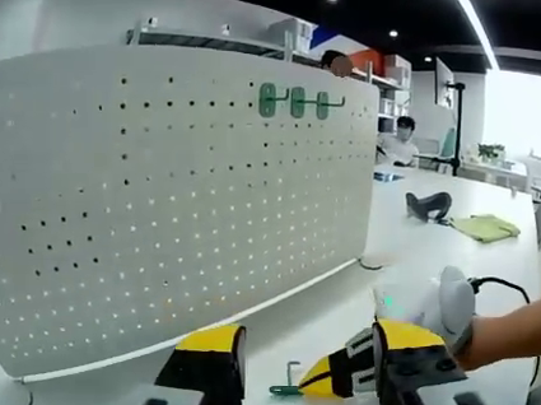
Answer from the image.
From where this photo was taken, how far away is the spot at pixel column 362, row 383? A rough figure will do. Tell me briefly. The range from the camera to the spot at pixel column 362, row 383 is 196mm.
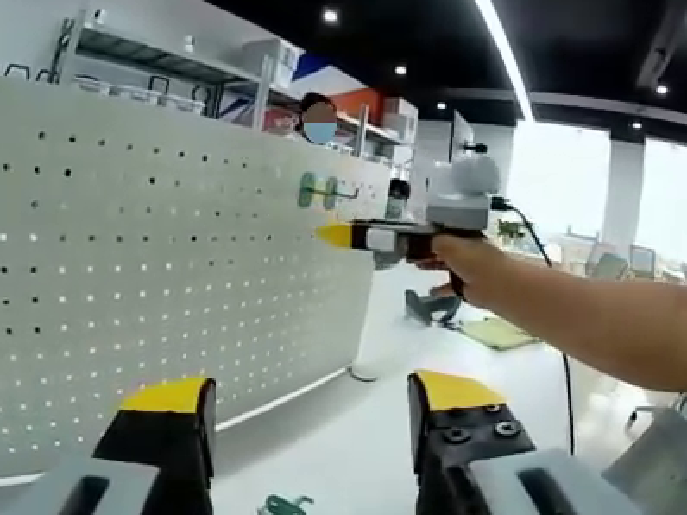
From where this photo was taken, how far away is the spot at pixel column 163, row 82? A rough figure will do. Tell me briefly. The range from the camera to the spot at pixel column 163, row 82 is 2376mm.
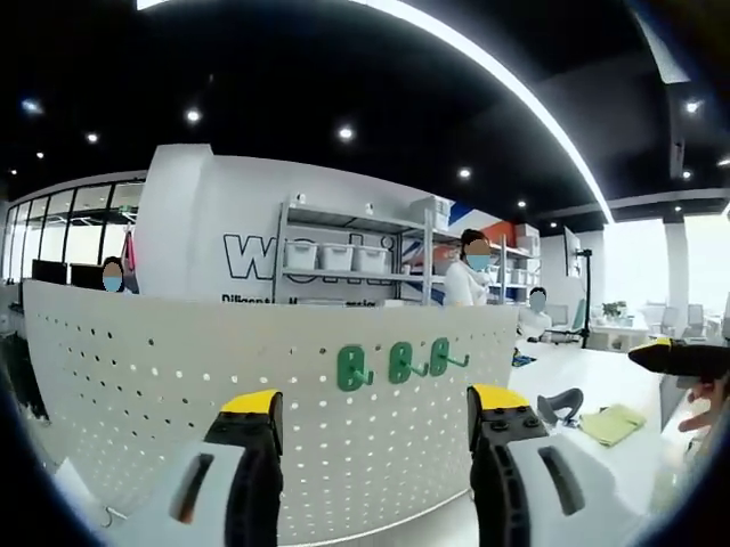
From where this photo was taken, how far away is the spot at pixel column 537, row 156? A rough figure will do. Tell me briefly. The range from the camera to the spot at pixel column 537, row 156 is 2371mm.
